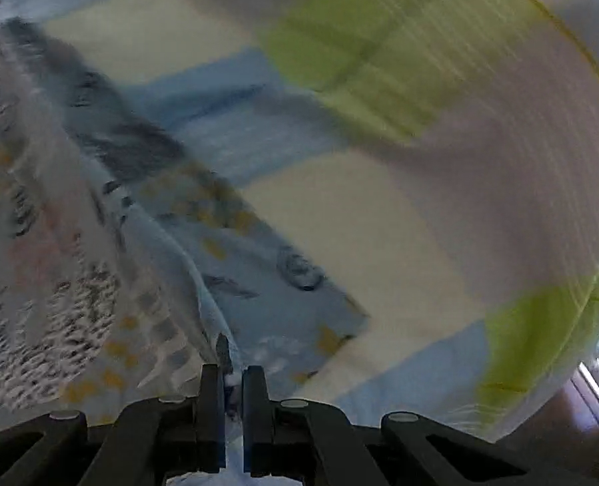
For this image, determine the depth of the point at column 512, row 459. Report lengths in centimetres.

7.2 cm

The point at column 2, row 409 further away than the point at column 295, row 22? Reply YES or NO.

NO

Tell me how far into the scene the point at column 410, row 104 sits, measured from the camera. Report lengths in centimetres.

30.5 cm

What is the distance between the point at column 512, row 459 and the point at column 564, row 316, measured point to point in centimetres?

24.2 cm

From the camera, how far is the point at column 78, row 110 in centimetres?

31.0 cm

